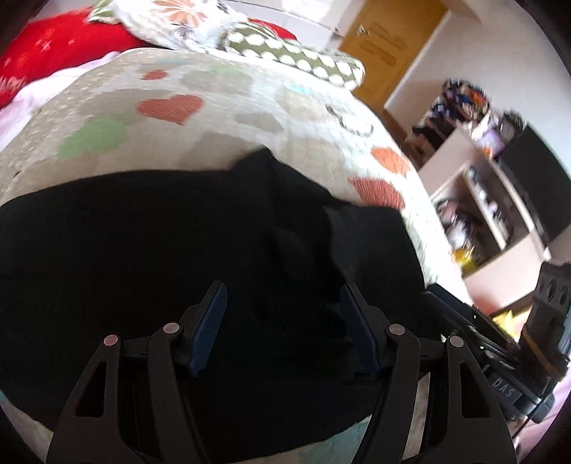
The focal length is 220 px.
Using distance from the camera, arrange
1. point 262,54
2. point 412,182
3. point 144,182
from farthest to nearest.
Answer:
point 262,54 > point 412,182 > point 144,182

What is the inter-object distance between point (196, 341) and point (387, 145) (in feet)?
1.420

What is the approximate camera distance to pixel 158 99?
230 mm

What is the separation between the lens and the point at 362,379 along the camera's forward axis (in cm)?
11.8

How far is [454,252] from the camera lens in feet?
3.578

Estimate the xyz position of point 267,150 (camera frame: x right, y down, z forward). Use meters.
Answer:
(-0.013, -0.072, 0.183)

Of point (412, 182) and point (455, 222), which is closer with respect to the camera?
point (412, 182)

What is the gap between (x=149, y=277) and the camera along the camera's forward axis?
4.17 inches

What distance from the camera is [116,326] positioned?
0.086m

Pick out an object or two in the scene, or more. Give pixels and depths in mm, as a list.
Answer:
- heart-patterned quilt (221,118): 245 mm
- black pants (150,250): 112 mm

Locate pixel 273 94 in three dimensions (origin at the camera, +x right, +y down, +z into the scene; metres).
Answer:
(-0.015, -0.242, 0.330)

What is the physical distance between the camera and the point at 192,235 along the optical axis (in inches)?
5.06

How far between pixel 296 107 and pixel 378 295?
0.320 meters

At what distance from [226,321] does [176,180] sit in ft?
0.333

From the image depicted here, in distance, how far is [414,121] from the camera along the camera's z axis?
2.011 metres

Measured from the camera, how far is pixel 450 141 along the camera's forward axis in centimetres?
113.1

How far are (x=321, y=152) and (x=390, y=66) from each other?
3.001 meters

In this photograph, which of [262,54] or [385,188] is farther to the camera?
[262,54]
